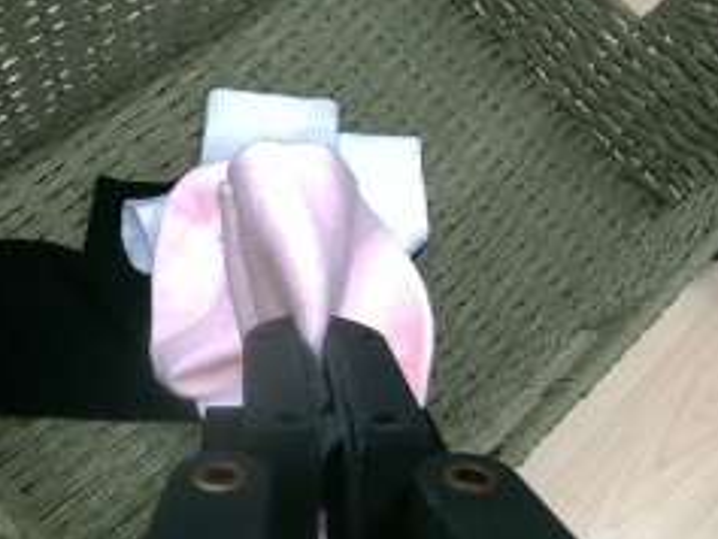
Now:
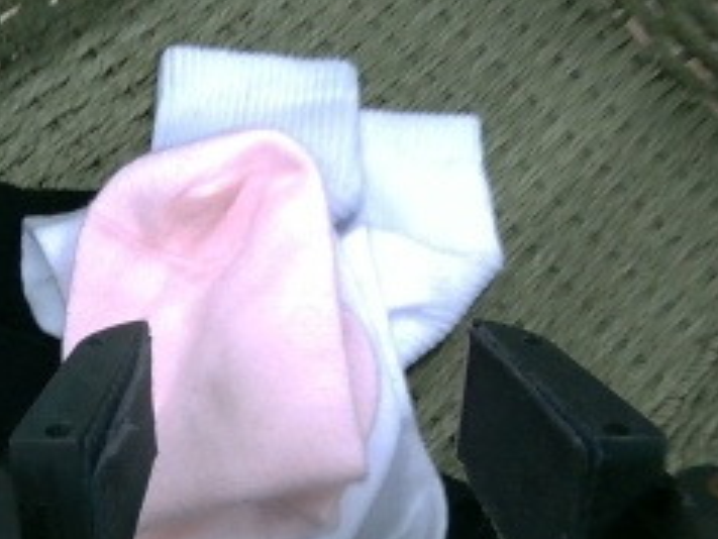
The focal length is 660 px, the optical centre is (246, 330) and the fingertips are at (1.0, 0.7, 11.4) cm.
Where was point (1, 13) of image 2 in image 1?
[107, 67]
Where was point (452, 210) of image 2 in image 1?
[398, 201]
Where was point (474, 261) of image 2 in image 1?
[411, 236]
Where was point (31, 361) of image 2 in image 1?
[131, 286]
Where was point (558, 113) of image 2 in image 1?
[481, 134]
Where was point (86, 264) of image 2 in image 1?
[166, 229]
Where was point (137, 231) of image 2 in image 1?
[195, 210]
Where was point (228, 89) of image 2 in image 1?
[252, 118]
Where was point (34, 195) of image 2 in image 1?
[128, 185]
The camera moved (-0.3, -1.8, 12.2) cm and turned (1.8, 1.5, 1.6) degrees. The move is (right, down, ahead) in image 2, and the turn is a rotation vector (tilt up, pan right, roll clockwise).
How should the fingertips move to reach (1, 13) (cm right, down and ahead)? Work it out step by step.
Same point in image 1: (107, 67)
Lens distortion: small
Without the rotation = (107, 67) rotated by (-1.8, -1.5, -1.6) degrees = (84, 93)
Shift in x = 84 - 1 = 83 px
Pixels from centre = 84 - 246 = -162 px
Depth = (focal length * move right - pixels from centre * move ahead) / shift = (660 * (-0.3) - (-162) * 12.2) / 83 = (-198 - (-1976.4)) / 83 = 1778.4 / 83 = 21.4 cm
Right of the camera = (x - centre x) * depth / focal length = (1 - 246) * 21.4 / 660 = -7.9 cm
Down from the camera = (y - centre y) * depth / focal length = (13 - 330) * 21.4 / 660 = -10.3 cm
Offset = (right, down, depth) - fingertips = (-7.9, -10.3, 21.4) - (1.0, 0.7, 11.4) = (-8.9, -11.0, 10.0) cm
Would closing now pinch that exact spot? no
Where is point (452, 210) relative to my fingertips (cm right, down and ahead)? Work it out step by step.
Same point in image 1: (398, 201)
Lens distortion: small
Without the rotation = (398, 201) rotated by (-1.8, -1.5, -1.6) degrees = (376, 219)
Shift in x = 376 - 452 = -76 px
Pixels from centre = 376 - 246 = 130 px
Depth = (focal length * move right - pixels from centre * move ahead) / shift = (660 * (-0.3) - 130 * 12.2) / (-76) = (-198 - 1586) / (-76) = -1784 / (-76) = 23.5 cm
Right of the camera = (x - centre x) * depth / focal length = (452 - 246) * 23.5 / 660 = 7.3 cm
Down from the camera = (y - centre y) * depth / focal length = (210 - 330) * 23.5 / 660 = -4.3 cm
Offset = (right, down, depth) - fingertips = (7.3, -4.3, 23.5) - (1.0, 0.7, 11.4) = (6.3, -5.0, 12.1) cm
Would closing now pinch that exact spot? no
